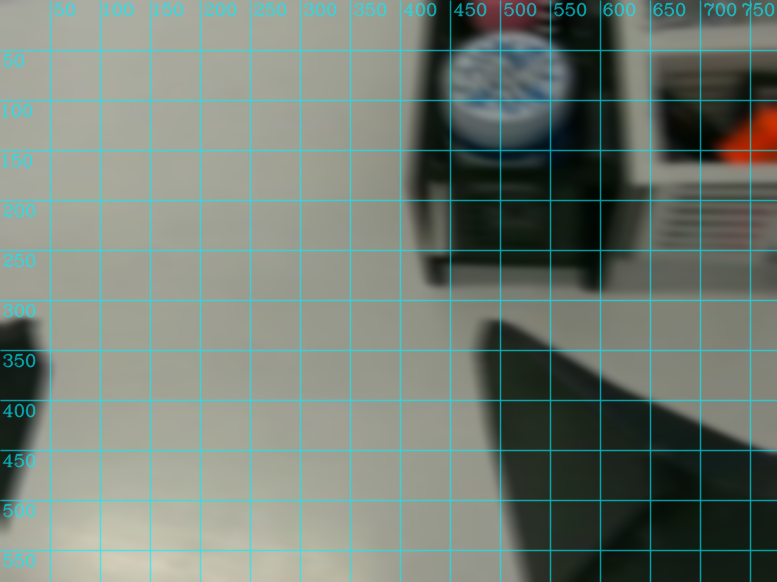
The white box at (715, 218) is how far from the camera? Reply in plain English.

Looks like 401 millimetres.

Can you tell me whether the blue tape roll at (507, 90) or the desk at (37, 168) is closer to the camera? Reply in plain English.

The blue tape roll is closer to the camera.

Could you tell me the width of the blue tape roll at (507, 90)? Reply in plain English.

The blue tape roll at (507, 90): about 61 millimetres.

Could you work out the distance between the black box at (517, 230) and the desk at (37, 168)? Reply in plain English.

Best guess: 419 millimetres.

